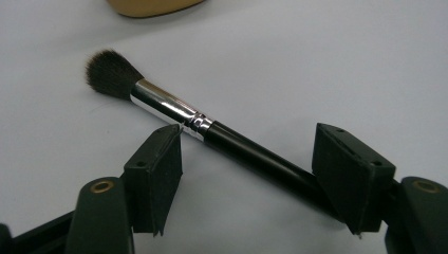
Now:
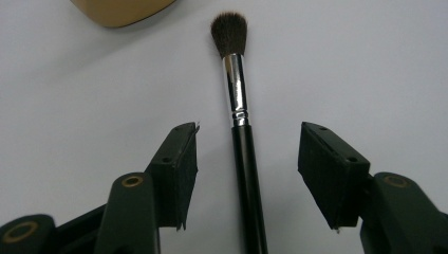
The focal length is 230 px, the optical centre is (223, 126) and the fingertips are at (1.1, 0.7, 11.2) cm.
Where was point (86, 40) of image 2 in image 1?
[98, 25]
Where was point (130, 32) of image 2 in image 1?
[145, 24]
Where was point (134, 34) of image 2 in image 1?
[149, 26]
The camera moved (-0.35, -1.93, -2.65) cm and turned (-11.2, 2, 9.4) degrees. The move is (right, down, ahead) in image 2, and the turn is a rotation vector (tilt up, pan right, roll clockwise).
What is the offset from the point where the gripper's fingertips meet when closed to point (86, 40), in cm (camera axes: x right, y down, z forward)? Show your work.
In image 1: (98, 25)
Lens distortion: small
With the camera's turn undone = (98, 25) rotated by (11.2, -2, -9.4) degrees = (52, -11)
Shift in y = -11 - 40 = -51 px
Pixels from centre = -11 - 126 = -137 px
Depth = (focal length * move down - pixels from centre * move ahead) / shift = (230 * (-1.93) - (-137) * (-2.65)) / (-51) = (-443.9 - 363.05) / (-51) = -806.95 / (-51) = 15.8 cm
Right of the camera ≈ -9.6 cm
Down from the camera ≈ -5.9 cm
From the fingertips = (right, down, depth) - fingertips = (-9.6, -5.9, 15.8) - (1.1, 0.7, 11.2) = (-10.7, -6.6, 4.6) cm
Is that point where the fingertips would close? no
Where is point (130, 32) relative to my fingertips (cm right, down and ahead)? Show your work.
In image 1: (145, 24)
Lens distortion: small
With the camera's turn undone = (145, 24) rotated by (11.2, -2, -9.4) degrees = (105, -20)
Shift in y = -20 - 32 = -52 px
Pixels from centre = -20 - 126 = -146 px
Depth = (focal length * move down - pixels from centre * move ahead) / shift = (230 * (-1.93) - (-146) * (-2.65)) / (-52) = (-443.9 - 386.9) / (-52) = -830.8 / (-52) = 16.0 cm
Right of the camera = (x - centre x) * depth / focal length = (130 - 223) * 16.0 / 230 = -6.5 cm
Down from the camera = (y - centre y) * depth / focal length = (32 - 126) * 16.0 / 230 = -6.5 cm
From the fingertips = (right, down, depth) - fingertips = (-6.5, -6.5, 16.0) - (1.1, 0.7, 11.2) = (-7.6, -7.2, 4.8) cm
Is that point where the fingertips would close? no
